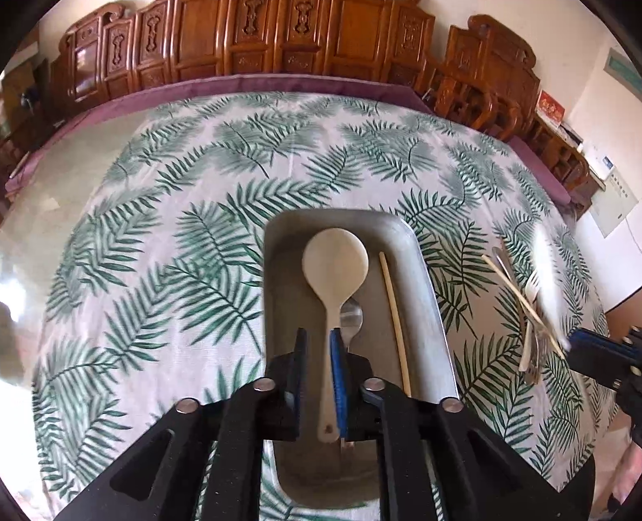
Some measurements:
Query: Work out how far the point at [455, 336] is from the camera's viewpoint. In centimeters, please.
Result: 21.3
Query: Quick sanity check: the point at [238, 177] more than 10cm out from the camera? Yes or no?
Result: yes
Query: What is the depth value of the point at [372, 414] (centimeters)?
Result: 6.9
